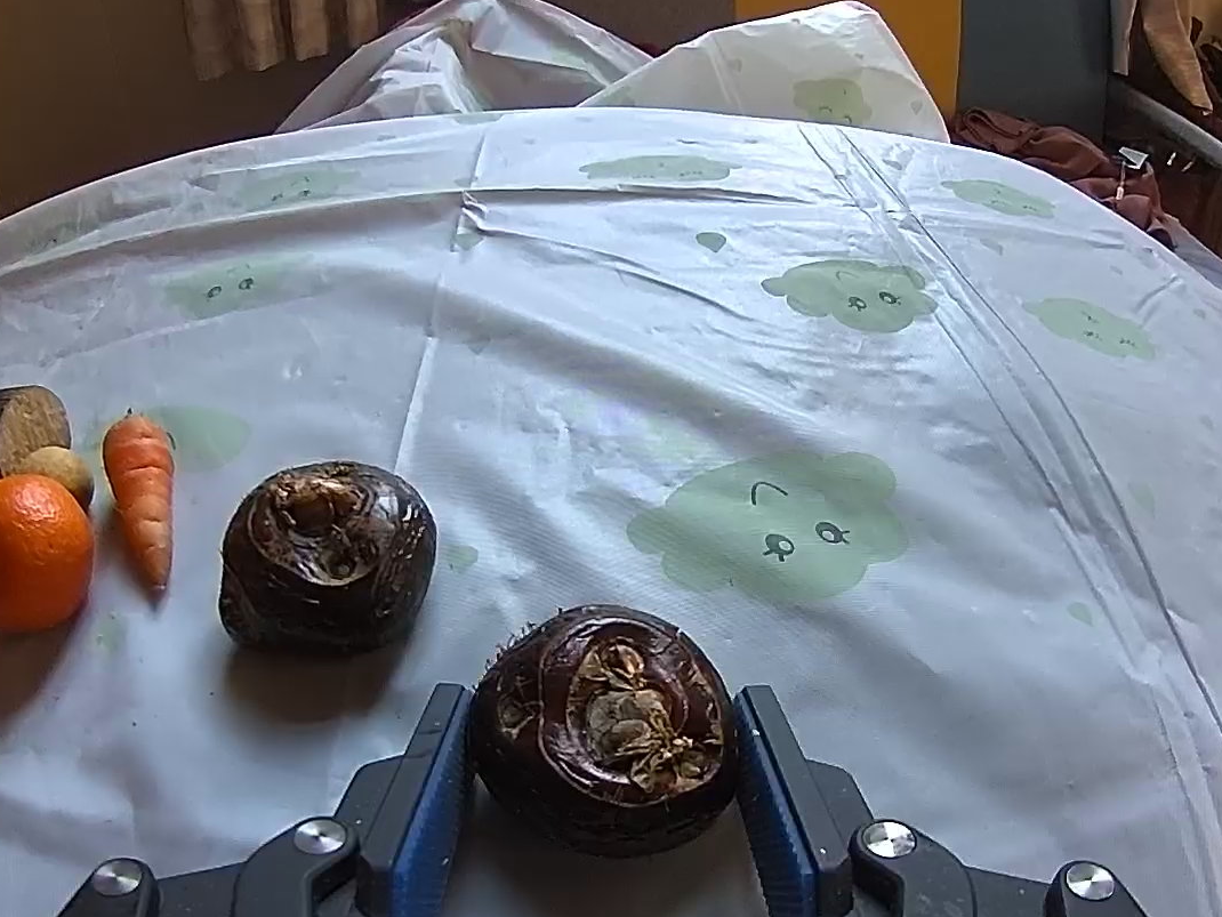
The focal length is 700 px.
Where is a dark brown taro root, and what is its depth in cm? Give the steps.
Pixel: (602, 720)
Opposite edges: (471, 730), (733, 730)
Size in pixels = 733 - 471 = 262 px
Actual size ≈ 4.1 cm
Distance = focal length * actual size / size in pixels = 700 * 4.1 / 262 = 11.0 cm
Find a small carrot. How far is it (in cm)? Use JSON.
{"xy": [138, 461], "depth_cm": 15.6}
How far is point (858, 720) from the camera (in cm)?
12.5
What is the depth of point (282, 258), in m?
0.251
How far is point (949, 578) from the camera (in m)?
0.147
